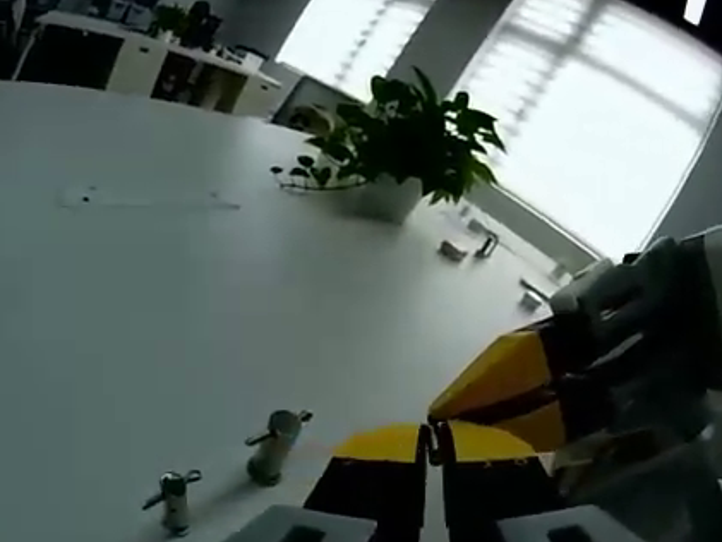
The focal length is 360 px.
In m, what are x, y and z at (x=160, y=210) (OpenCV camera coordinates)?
(-0.274, -0.078, 0.432)

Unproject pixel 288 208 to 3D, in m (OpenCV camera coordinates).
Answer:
(-0.133, -0.112, 0.649)

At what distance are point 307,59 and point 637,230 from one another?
11.469 ft

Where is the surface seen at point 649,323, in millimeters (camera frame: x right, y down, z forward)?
(120, 23, 116)

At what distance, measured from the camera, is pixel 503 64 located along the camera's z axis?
2.207 meters

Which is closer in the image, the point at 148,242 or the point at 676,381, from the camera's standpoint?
the point at 676,381

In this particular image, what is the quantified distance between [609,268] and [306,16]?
4473 mm

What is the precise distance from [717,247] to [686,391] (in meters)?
0.069

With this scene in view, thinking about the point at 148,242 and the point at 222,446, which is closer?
the point at 222,446

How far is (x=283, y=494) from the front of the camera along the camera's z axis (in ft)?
0.704

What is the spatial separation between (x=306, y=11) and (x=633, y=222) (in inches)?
156.69

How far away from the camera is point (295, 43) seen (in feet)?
11.493

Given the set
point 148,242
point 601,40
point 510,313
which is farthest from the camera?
point 601,40

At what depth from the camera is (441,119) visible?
787mm

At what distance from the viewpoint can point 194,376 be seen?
26.6 cm

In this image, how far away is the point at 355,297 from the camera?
494 millimetres

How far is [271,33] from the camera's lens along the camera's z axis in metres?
3.747

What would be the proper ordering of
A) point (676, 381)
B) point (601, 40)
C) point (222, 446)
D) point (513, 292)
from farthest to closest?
point (601, 40), point (513, 292), point (222, 446), point (676, 381)

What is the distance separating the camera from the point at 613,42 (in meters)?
1.708

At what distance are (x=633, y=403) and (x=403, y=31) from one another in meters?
3.409

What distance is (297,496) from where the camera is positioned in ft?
0.715

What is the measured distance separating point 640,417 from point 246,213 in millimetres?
552

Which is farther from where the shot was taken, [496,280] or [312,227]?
[496,280]
